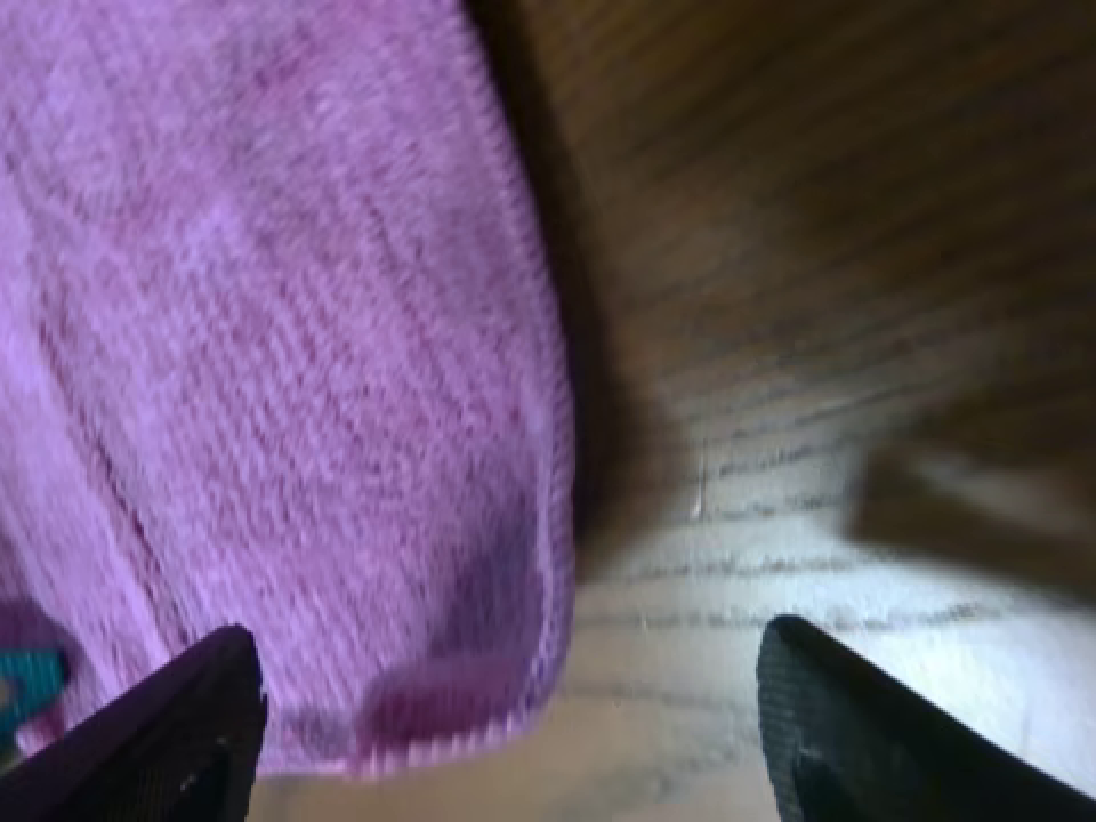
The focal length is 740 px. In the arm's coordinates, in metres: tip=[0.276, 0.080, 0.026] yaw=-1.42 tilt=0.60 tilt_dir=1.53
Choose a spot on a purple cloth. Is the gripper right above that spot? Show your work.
Purple cloth: at (170, 202)
Where the gripper would land: (637, 541)
Error right in the picture ≈ -0.121 m
Error up in the picture ≈ 0.054 m
Picture right, in the arm's axes = (cos(yaw), sin(yaw)) = (cos(-1.42), sin(-1.42)) = (0.150, -0.989)
Picture up, in the arm's axes = (-sin(yaw), cos(yaw)) = (0.989, 0.150)
Move = error right * picture right + error up * picture up = -0.121 * (0.150, -0.989) + 0.054 * (0.989, 0.150) = (0.035, 0.128) m
Target = tip + move = (0.276, 0.080) + (0.035, 0.128) = (0.311, 0.208) m
Distance to move = sqrt(0.035^2 + 0.128^2) = 0.133 m
Lined up (within 0.02 m)? 0.133 >= 0.02, so no
